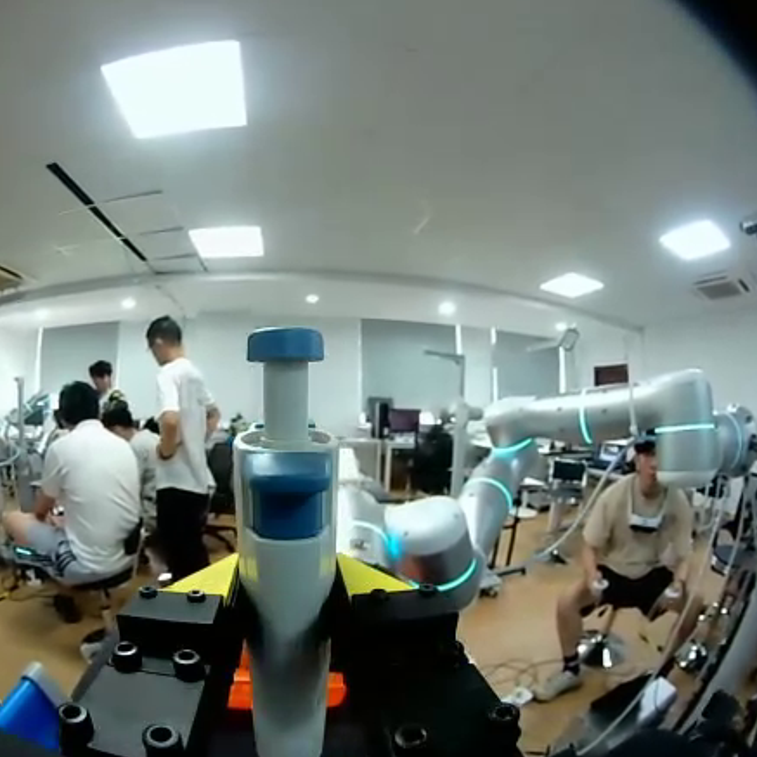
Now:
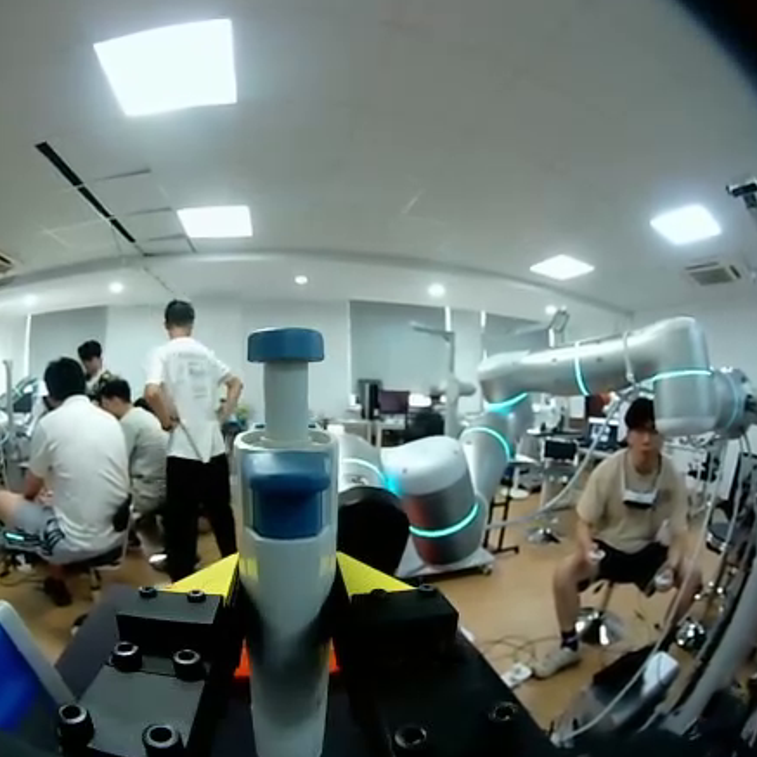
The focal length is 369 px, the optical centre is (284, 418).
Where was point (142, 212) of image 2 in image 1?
[154, 231]
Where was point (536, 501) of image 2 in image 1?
[544, 521]
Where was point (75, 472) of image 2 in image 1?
[86, 495]
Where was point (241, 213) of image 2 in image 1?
[252, 234]
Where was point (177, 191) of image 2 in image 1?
[188, 211]
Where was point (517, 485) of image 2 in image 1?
[525, 504]
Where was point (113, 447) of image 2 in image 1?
[124, 471]
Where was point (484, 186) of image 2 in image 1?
[494, 206]
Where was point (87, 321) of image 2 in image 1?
[99, 336]
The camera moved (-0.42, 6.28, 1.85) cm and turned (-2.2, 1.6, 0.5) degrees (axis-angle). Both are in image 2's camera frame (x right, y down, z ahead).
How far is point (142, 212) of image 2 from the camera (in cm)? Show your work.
In image 1: (154, 231)
Lens distortion: too large to triangulate
Estimated depth ~ 249.2 cm
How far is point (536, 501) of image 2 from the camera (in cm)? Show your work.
In image 1: (544, 521)
Lens distortion: too large to triangulate
Estimated depth ~ 340.2 cm
